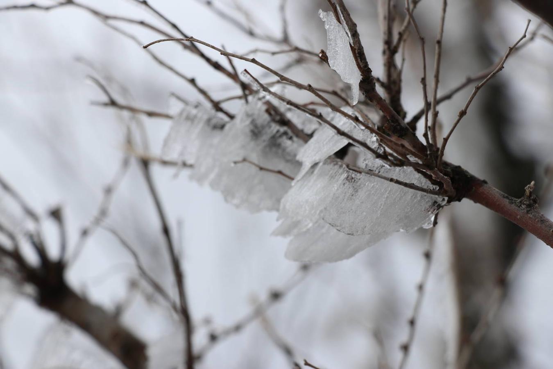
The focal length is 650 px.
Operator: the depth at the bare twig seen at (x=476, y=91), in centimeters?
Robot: approx. 34.5 cm
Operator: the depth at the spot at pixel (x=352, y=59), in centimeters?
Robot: approx. 33.3 cm
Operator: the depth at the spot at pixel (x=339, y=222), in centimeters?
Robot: approx. 36.2 cm
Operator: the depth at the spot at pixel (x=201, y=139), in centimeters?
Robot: approx. 43.0 cm
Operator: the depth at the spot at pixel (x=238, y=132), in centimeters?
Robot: approx. 41.9 cm
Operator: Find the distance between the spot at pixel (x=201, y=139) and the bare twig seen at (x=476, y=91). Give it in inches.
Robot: approx. 7.0 in
